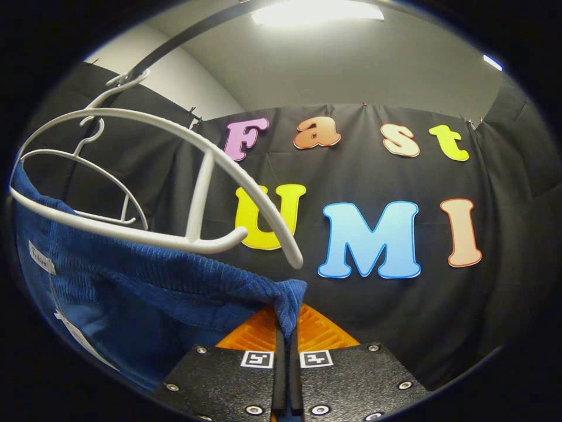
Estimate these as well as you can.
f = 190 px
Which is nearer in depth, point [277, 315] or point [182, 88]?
Point [277, 315] and point [182, 88] differ in depth, and the closer of them is point [277, 315].
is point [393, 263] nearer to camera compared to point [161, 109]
yes
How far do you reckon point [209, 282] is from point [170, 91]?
The straight-line distance between point [209, 282] and point [170, 91] is 191.5 cm.
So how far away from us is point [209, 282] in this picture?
In camera coordinates, point [209, 282] has a depth of 12.1 cm.
